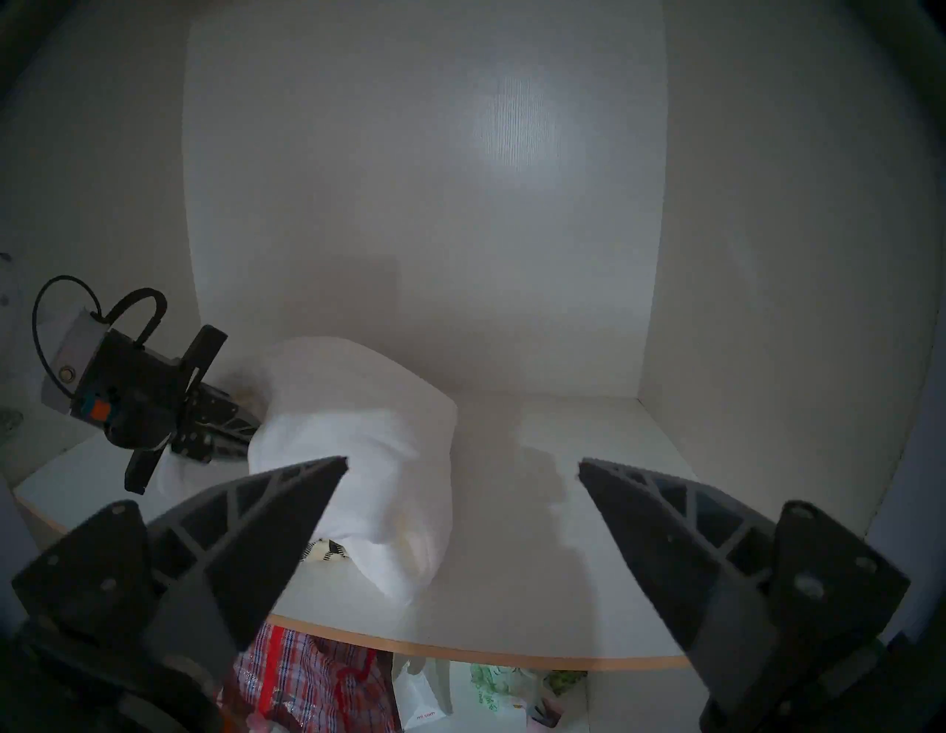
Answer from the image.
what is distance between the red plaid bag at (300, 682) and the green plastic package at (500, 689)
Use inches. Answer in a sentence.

I'd say 19.1 inches.

